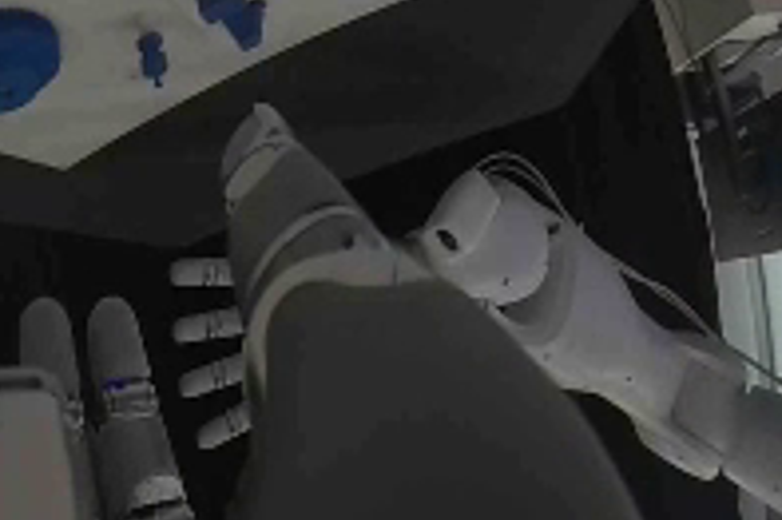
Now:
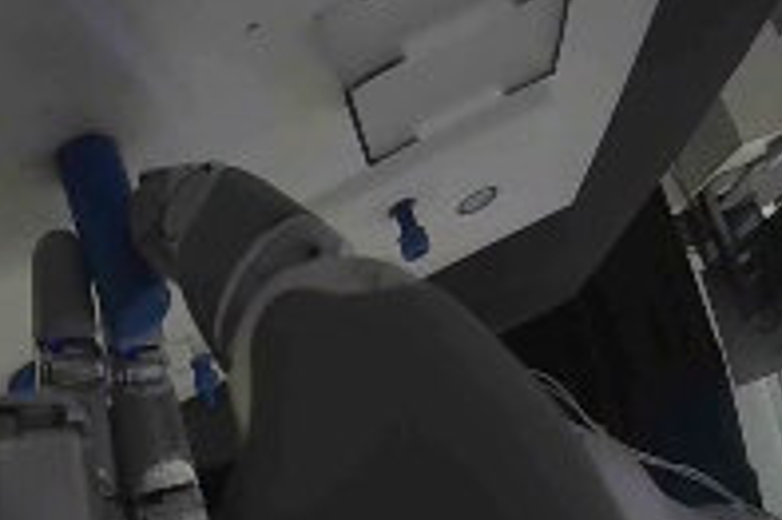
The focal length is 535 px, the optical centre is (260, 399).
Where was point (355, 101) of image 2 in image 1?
out of view
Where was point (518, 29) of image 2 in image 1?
out of view
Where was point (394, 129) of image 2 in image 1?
out of view
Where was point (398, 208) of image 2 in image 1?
out of view
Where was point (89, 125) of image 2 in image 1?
out of view
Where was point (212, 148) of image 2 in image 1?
out of view
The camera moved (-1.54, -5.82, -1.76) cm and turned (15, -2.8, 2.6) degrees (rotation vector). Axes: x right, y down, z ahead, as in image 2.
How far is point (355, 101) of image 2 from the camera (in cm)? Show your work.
Same point in image 1: out of view, so can't triangulate
Depth ~ 13.0 cm
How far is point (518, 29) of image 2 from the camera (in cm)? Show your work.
Same point in image 1: out of view, so can't triangulate
Depth ~ 12.4 cm
